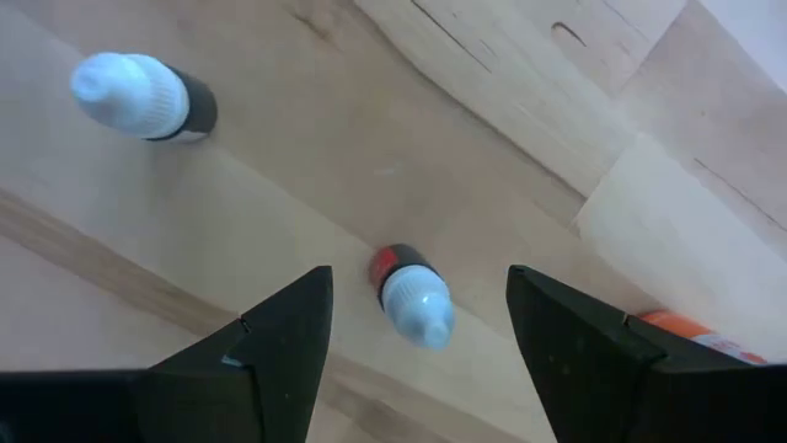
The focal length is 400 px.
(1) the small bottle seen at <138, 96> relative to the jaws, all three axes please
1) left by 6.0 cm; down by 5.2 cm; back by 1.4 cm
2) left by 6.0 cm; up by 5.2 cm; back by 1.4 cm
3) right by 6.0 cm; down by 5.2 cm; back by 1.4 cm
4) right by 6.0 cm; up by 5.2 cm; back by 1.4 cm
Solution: 2
